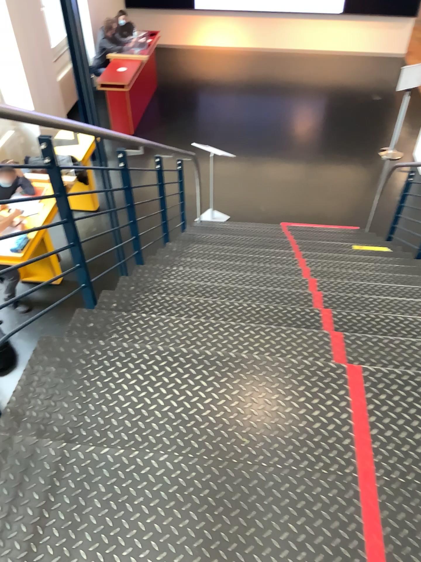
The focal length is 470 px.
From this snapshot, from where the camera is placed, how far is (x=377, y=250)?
14.3 ft

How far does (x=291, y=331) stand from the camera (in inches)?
79.8

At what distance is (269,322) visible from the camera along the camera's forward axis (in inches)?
83.8

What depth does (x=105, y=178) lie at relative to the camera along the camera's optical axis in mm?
2545

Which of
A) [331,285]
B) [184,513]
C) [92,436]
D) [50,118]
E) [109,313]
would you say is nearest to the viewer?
[184,513]

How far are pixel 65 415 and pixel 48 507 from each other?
0.92ft

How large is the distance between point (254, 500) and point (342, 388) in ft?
1.62

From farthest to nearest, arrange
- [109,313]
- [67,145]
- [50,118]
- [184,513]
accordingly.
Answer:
[109,313] → [67,145] → [50,118] → [184,513]

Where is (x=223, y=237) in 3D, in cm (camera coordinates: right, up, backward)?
(14, 37, -452)

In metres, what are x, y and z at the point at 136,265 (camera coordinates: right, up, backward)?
(-0.50, 0.06, -3.20)

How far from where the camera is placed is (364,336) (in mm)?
2041

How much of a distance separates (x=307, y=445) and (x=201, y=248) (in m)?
2.63

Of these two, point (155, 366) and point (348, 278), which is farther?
point (348, 278)

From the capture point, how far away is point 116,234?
288 cm

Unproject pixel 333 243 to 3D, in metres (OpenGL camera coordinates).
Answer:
(1.22, 0.31, -4.60)

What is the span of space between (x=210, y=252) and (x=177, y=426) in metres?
2.36

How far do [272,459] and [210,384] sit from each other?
0.32 metres

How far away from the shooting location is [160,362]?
172cm

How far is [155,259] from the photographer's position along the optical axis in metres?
3.46

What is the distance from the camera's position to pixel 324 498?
1303 mm

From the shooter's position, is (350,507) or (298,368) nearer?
(350,507)

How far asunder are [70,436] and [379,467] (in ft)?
3.07

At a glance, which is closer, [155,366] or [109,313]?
[155,366]
